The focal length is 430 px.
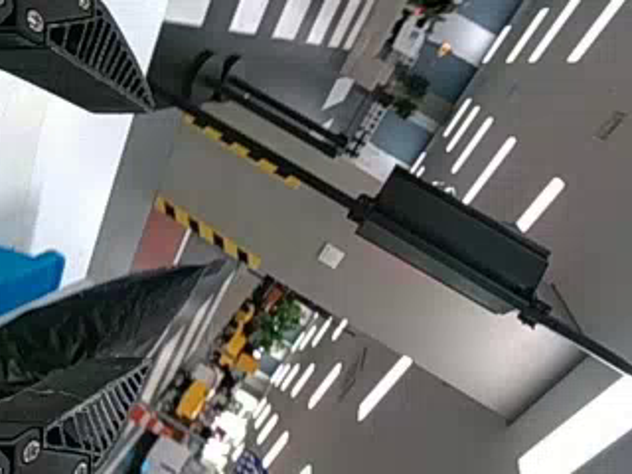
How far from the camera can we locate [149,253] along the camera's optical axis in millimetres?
3453

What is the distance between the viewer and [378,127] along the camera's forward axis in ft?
39.613

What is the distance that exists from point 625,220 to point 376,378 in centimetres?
354.5

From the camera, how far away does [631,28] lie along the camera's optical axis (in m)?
4.285

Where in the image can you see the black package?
(87, 305)

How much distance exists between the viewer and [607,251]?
9.100ft

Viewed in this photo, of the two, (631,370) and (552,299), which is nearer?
(631,370)

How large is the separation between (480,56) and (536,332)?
1037.7cm

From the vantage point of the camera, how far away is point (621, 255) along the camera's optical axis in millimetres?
2620

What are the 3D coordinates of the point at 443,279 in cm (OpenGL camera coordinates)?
(51.1, -17.1, -172.8)

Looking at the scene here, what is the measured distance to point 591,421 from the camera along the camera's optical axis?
2.098 meters

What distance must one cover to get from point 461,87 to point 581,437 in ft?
35.124

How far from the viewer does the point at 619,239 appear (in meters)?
2.729

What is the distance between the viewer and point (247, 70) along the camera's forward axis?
292.3 cm

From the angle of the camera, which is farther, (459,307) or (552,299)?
(552,299)

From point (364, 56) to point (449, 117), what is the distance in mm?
5912

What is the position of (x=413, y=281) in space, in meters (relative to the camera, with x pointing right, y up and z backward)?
(0.559, -0.255, -2.466)

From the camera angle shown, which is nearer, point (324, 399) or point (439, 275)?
point (439, 275)
